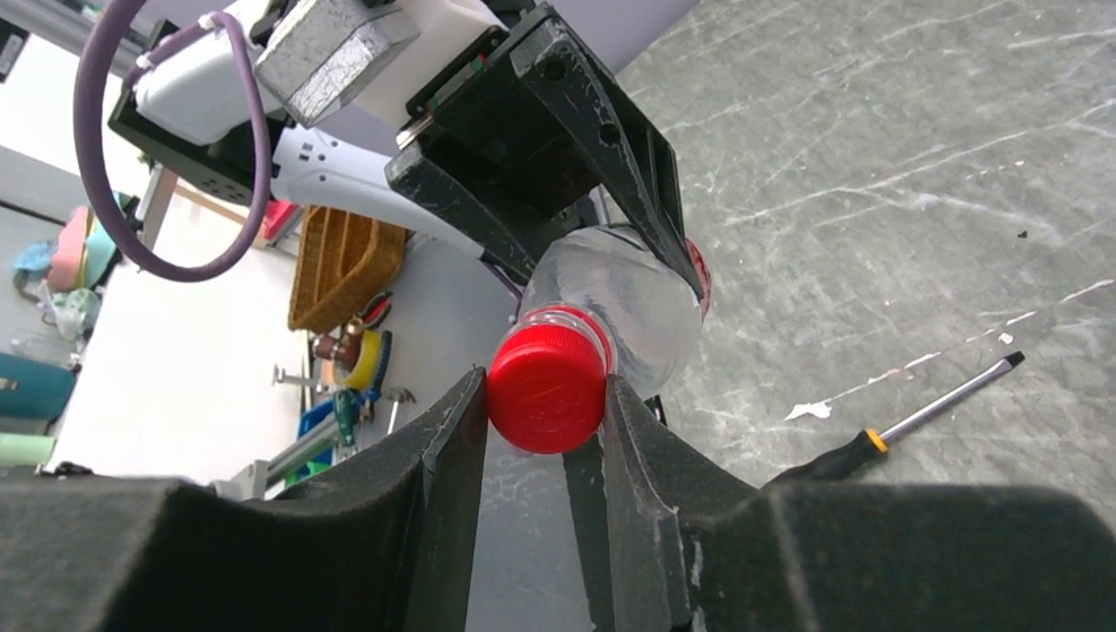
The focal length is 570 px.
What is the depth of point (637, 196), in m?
0.23
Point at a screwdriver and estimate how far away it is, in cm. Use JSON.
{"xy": [831, 468], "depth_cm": 39.0}
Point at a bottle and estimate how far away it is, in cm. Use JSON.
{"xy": [633, 296], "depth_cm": 22.5}
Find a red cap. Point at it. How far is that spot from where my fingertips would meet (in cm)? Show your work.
Where the fingertips would meet: pixel (546, 385), depth ≈ 14.9 cm
Red cap: pixel (548, 365), depth ≈ 13.6 cm
Ahead = object depth − fingertip depth = 13.6 − 14.9 = -1.3 cm
Right of the fingertips ≈ 0.1 cm
Down from the fingertips ≈ -0.6 cm
Distance = √(ahead² + right² + down²) = √((-1.3)² + 0.1² + (-0.6)²) = 1.4 cm
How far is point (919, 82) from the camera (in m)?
0.46
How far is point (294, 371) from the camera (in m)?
2.85
